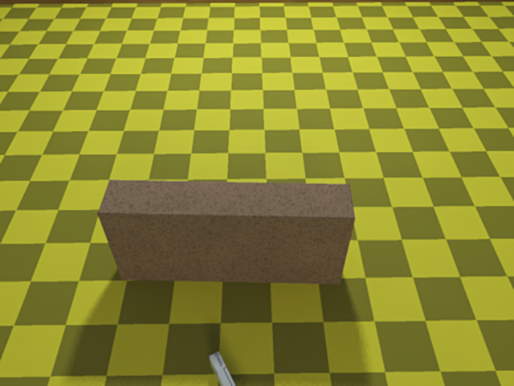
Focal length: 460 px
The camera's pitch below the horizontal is 46 deg.
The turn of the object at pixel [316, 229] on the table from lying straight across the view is 1 deg.
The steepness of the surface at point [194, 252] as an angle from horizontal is 90 deg.
